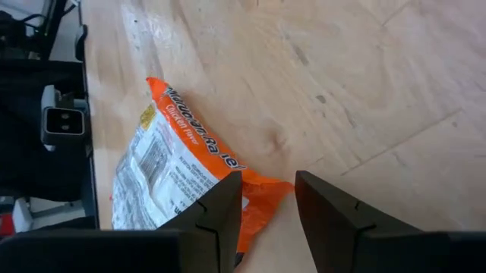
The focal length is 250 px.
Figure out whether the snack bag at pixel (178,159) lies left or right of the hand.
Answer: left
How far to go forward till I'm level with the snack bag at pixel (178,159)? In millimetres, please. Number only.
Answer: 50
